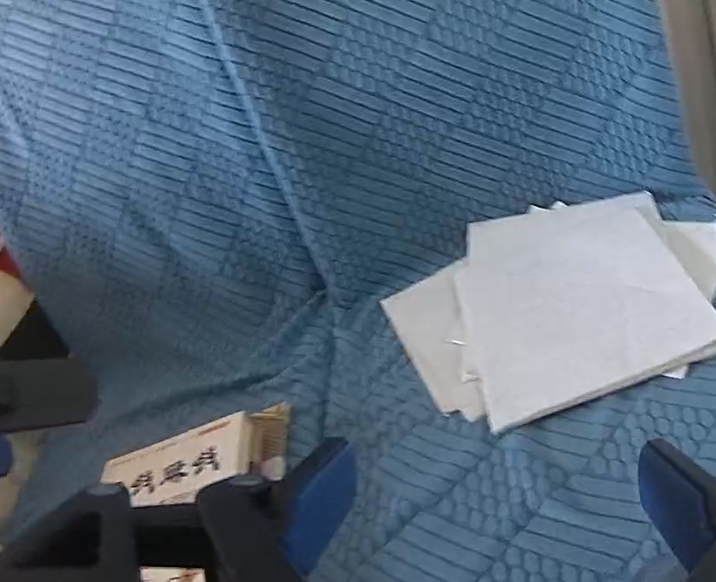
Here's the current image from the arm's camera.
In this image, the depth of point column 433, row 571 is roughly 34 cm.
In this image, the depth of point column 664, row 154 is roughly 50 cm.
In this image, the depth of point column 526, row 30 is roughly 46 cm.
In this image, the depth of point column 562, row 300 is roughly 46 cm.
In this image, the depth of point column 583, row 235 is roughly 51 cm.
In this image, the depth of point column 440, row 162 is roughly 53 cm.
